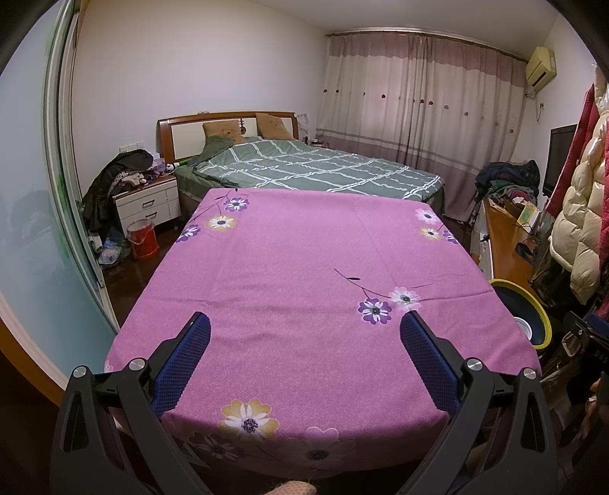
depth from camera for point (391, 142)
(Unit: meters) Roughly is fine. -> About 2.82 m
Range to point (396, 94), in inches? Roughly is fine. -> About 98 in
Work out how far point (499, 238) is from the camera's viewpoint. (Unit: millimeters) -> About 961 mm
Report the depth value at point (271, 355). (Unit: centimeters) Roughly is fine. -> About 23 cm
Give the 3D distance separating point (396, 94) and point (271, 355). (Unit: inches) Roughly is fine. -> About 135 in
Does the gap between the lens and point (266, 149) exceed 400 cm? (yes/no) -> No
